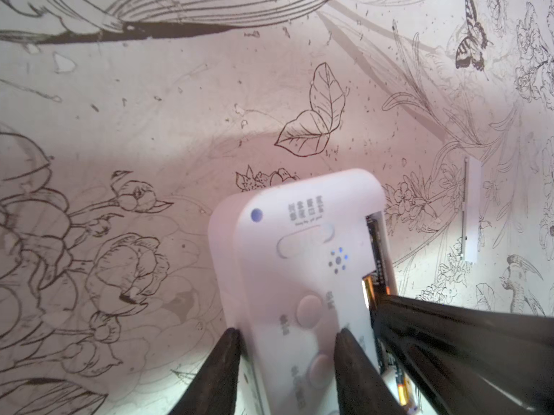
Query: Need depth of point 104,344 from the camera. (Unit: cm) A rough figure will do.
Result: 10 cm
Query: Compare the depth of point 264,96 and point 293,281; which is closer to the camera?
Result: point 293,281
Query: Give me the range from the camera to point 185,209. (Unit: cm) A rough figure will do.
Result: 12 cm
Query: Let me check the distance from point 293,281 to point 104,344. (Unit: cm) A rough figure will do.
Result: 8 cm
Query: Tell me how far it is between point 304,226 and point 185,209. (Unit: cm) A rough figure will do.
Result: 6 cm
